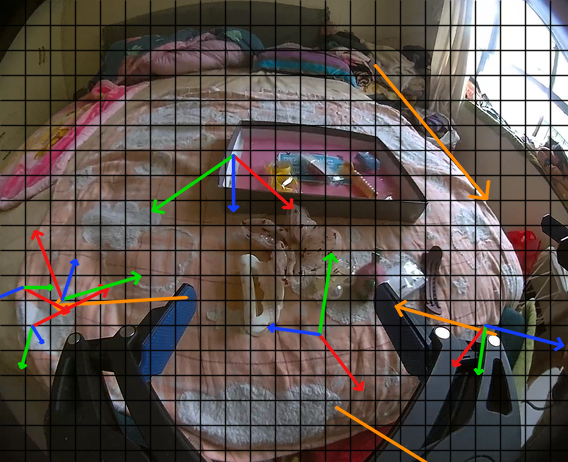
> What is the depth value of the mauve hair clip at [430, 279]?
Approximately 0.237 m.
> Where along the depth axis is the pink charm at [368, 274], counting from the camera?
Maybe 0.212 m.
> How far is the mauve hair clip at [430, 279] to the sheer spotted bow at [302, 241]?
They're about 0.185 m apart.
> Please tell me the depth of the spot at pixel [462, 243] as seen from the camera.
Approximately 0.294 m.
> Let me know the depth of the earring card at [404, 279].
Estimated at 0.231 m.
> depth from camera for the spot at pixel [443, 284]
Maybe 0.240 m.
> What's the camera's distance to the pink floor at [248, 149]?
About 0.383 m.
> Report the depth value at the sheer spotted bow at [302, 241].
I'd estimate 0.227 m.
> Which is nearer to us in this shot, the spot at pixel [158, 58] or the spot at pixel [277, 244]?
Closer: the spot at pixel [277, 244]
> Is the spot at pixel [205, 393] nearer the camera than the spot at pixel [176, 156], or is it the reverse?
Should be the spot at pixel [205, 393].
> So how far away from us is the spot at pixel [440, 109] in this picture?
About 1.291 m.
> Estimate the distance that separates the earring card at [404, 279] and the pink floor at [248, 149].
My estimate is 0.331 m.
